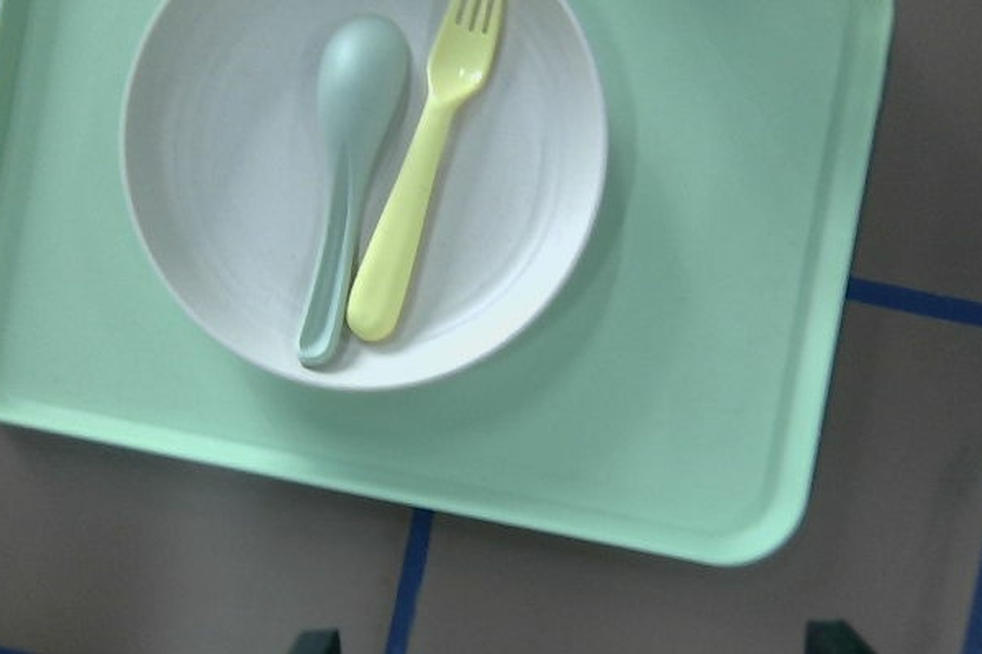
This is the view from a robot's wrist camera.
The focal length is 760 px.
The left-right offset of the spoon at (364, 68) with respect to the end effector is 0.08 m left.
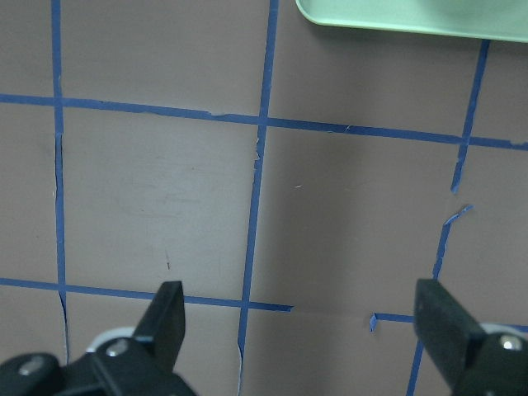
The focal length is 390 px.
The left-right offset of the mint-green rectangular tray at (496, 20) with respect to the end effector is 0.23 m right.
